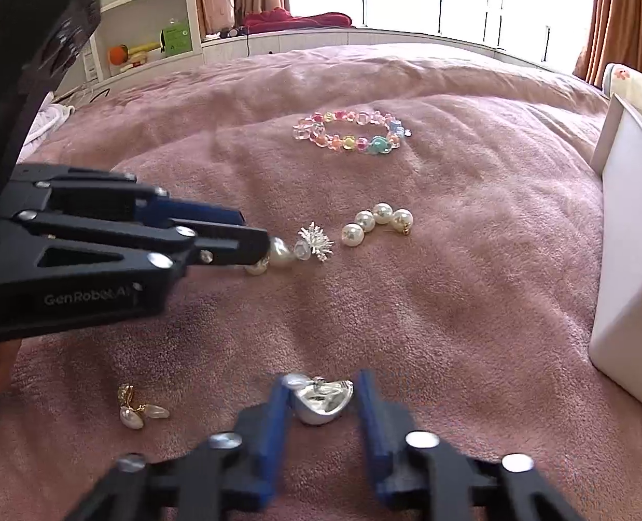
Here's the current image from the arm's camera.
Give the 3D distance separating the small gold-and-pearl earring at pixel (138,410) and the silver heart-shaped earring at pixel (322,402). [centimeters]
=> Around 7.8 cm.
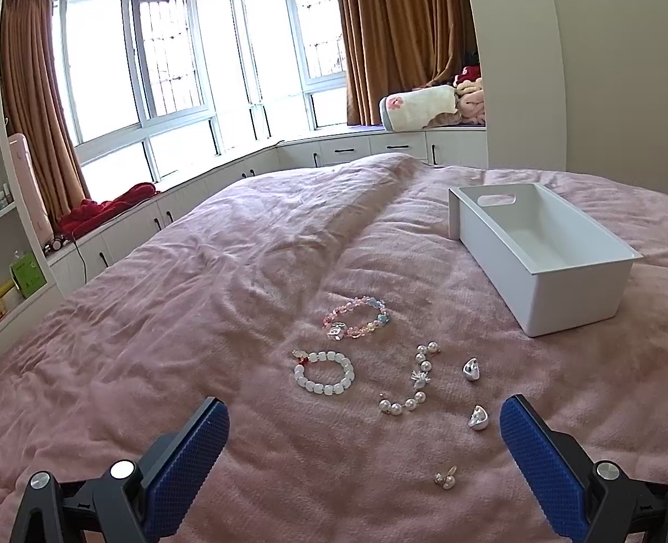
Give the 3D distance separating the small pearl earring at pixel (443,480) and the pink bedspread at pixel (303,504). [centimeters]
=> Around 12.2 cm.
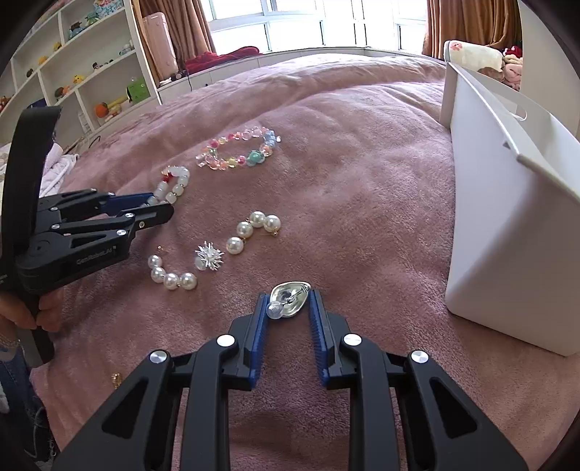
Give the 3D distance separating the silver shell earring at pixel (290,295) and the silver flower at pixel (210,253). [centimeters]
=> Around 6.2 cm.
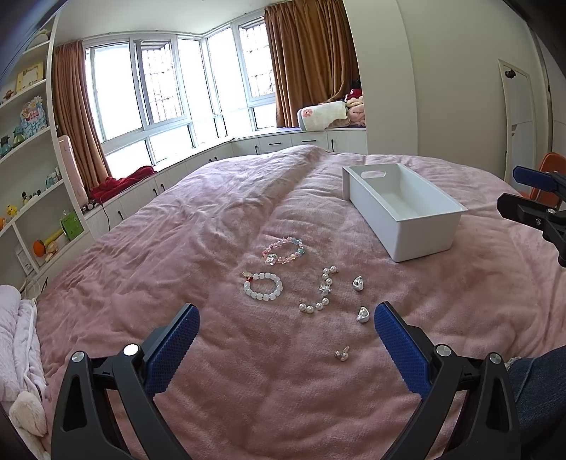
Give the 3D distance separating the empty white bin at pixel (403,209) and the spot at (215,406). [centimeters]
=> Around 59.7 cm.
